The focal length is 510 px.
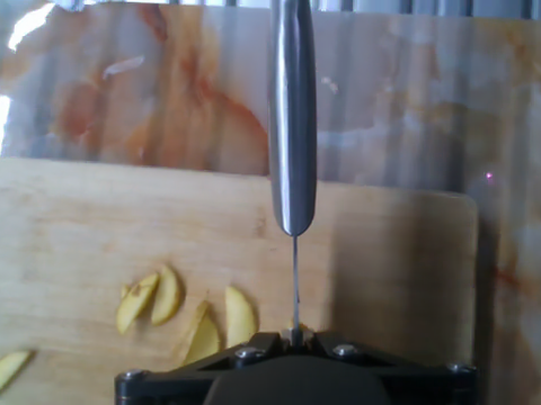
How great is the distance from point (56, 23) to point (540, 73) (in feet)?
1.085

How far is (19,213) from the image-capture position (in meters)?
0.337

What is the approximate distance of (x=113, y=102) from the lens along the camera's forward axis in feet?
1.170

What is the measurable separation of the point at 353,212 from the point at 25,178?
21.0 centimetres

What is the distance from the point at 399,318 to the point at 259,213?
4.19 inches

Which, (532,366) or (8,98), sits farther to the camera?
(8,98)

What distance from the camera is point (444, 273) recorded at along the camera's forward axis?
30.1 centimetres

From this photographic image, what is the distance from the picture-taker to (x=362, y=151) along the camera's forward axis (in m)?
0.332

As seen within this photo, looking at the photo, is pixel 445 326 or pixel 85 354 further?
pixel 85 354

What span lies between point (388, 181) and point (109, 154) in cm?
18.8

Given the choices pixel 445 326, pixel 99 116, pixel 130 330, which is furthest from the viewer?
pixel 99 116

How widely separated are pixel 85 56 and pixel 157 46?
0.051m

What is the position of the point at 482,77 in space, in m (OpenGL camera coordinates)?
(0.140, 0.083, -0.327)

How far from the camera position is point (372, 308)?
11.97 inches

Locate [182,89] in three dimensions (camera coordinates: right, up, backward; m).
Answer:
(-0.060, 0.077, -0.352)

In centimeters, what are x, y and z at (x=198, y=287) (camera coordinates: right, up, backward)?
(-4.4, -5.2, -31.7)

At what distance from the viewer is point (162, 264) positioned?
32.2 centimetres

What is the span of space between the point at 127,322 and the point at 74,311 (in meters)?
0.038

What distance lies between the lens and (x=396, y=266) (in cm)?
30.5

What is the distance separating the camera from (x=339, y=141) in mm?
334

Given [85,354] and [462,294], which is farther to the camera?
[85,354]

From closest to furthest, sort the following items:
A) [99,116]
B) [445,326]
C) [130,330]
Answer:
[445,326] → [130,330] → [99,116]

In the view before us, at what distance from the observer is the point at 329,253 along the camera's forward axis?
310 mm
